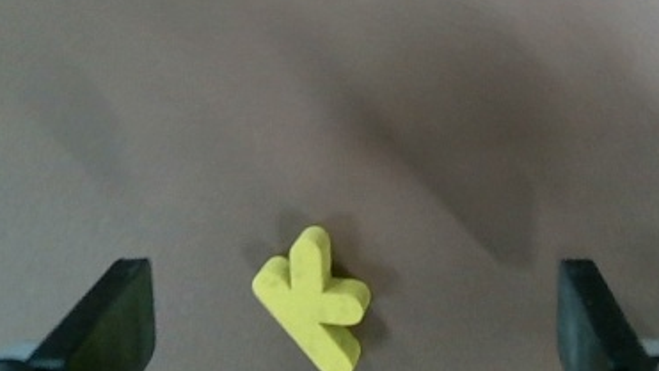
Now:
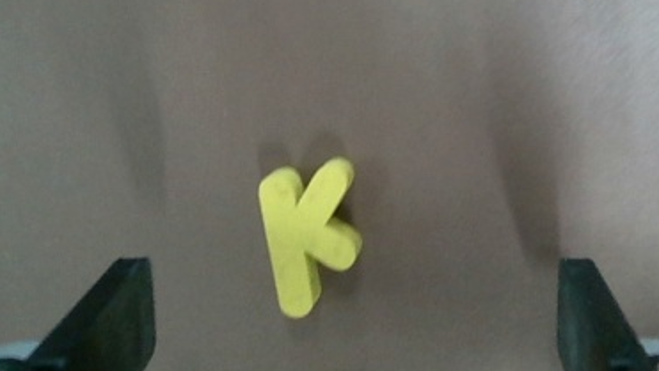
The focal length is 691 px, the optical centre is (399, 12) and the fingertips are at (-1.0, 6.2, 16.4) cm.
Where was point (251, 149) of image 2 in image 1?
[236, 257]
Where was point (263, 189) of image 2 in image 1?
[256, 286]
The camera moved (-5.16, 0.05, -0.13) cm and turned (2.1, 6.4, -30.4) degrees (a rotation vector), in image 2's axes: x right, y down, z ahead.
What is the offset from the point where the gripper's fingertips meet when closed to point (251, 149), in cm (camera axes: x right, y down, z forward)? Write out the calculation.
Same point in image 1: (236, 257)
Lens distortion: small
Without the rotation = (236, 257) rotated by (-2.1, -6.4, 30.4) degrees = (37, 152)
Shift in x = 37 - 251 = -214 px
Pixels from centre = 37 - 399 = -362 px
Depth = (focal length · move right - pixels from centre · move ahead) / shift = (691 · (-5.16) - (-362) · (-0.13)) / (-214) = (-3565.56 - 47.06) / (-214) = -3612.62 / (-214) = 16.9 cm
Right of the camera = (x - centre x) · depth / focal length = (251 - 399) · 16.9 / 691 = -3.6 cm
Down from the camera = (y - centre y) · depth / focal length = (149 - 12) · 16.9 / 691 = 3.4 cm
From the fingertips = (right, down, depth) - fingertips = (-3.6, 3.4, 16.9) - (-1.0, 6.2, 16.4) = (-2.6, -2.8, 0.5) cm
Would closing now pinch that exact spot? no
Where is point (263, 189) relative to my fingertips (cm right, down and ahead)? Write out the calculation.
Same point in image 1: (256, 286)
Lens distortion: small
Without the rotation = (256, 286) rotated by (-2.1, -6.4, 30.4) degrees = (40, 189)
Shift in x = 40 - 263 = -223 px
Pixels from centre = 40 - 399 = -359 px
Depth = (focal length · move right - pixels from centre · move ahead) / shift = (691 · (-5.16) - (-359) · (-0.13)) / (-223) = (-3565.56 - 46.67) / (-223) = -3612.23 / (-223) = 16.2 cm
Right of the camera = (x - centre x) · depth / focal length = (263 - 399) · 16.2 / 691 = -3.2 cm
Down from the camera = (y - centre y) · depth / focal length = (189 - 12) · 16.2 / 691 = 4.1 cm
From the fingertips = (right, down, depth) - fingertips = (-3.2, 4.1, 16.2) - (-1.0, 6.2, 16.4) = (-2.2, -2.1, -0.2) cm
Would closing now pinch that exact spot? no
